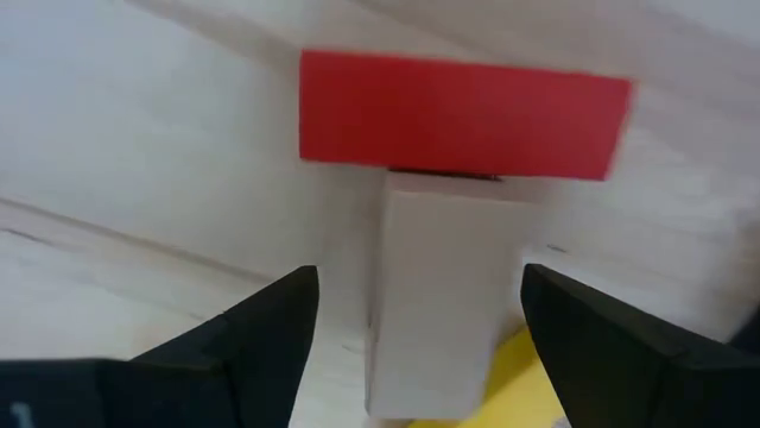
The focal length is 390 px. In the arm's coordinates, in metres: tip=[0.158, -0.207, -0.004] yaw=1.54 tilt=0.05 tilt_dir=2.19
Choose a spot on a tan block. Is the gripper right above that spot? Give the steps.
Tan block: pixel (442, 285)
Spot straight below the gripper: (420, 282)
Gap right in the picture ≈ 0.004 m
Gap up in the picture ≈ 0.005 m
Picture right, in the arm's axes = (cos(yaw), sin(yaw)) = (cos(1.54), sin(1.54)) = (0.031, 1.000)
Picture up, in the arm's axes = (-sin(yaw), cos(yaw)) = (-1.000, 0.031)
Move = gap right · picture right + gap up · picture up = 0.004 · (0.031, 1.000) + 0.005 · (-1.000, 0.031) = (-0.005, 0.004) m
Goal = tip + move = (0.158, -0.207) + (-0.005, 0.004) = (0.153, -0.203) m
Length of the move = √((-0.005)² + 0.004²) = 0.006 m
Lined up (within 0.02 m)? 0.006 < 0.02, so yes
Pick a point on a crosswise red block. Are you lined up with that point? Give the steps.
Crosswise red block: pixel (463, 114)
Spot straight below the gripper: (420, 282)
Gap right in the picture ≈ 0.008 m
Gap up in the picture ≈ 0.046 m
Picture right, in the arm's axes = (cos(yaw), sin(yaw)) = (cos(1.54), sin(1.54)) = (0.031, 1.000)
Picture up, in the arm's axes = (-sin(yaw), cos(yaw)) = (-1.000, 0.031)
Move = gap right · picture right + gap up · picture up = 0.008 · (0.031, 1.000) + 0.046 · (-1.000, 0.031) = (-0.046, 0.009) m
Goal = tip + move = (0.158, -0.207) + (-0.046, 0.009) = (0.112, -0.198) m
Length of the move = √((-0.046)² + 0.009²) = 0.047 m
Lined up (within 0.02 m)? 0.047 ≥ 0.02, so no
